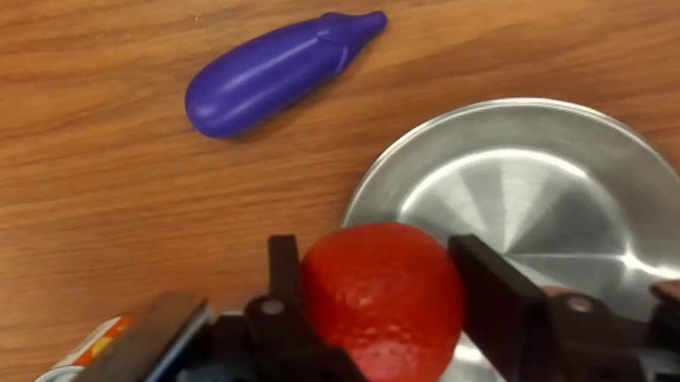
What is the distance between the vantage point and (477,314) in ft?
0.519

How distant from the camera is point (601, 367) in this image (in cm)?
10.2

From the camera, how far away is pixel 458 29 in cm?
26.7

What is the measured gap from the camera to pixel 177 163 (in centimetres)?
29.3

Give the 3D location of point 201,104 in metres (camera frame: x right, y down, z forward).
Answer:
(-0.057, -0.036, 0.256)

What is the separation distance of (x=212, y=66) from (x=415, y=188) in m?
0.099

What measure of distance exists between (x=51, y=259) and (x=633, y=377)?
28.9 cm

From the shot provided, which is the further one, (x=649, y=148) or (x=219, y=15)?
(x=219, y=15)

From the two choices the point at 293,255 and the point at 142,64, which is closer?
the point at 293,255

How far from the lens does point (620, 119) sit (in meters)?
0.267

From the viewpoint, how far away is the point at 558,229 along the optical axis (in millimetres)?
272

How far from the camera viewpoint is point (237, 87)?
25.3cm

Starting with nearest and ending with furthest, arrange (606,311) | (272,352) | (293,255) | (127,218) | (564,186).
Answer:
(272,352) → (606,311) → (293,255) → (564,186) → (127,218)

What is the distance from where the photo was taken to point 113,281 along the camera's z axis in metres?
0.311

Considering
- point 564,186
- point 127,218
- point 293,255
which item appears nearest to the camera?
point 293,255

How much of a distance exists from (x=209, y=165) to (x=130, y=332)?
18.5 cm

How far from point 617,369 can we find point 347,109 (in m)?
0.192

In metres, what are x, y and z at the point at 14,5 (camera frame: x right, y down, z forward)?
(-0.155, -0.088, 0.286)

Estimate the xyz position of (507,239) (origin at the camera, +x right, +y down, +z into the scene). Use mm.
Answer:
(70, 21, 276)

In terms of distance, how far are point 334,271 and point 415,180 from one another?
12.7 cm

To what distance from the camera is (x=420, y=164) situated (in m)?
0.264

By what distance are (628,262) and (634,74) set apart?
7.5 centimetres

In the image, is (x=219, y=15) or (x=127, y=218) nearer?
(x=219, y=15)
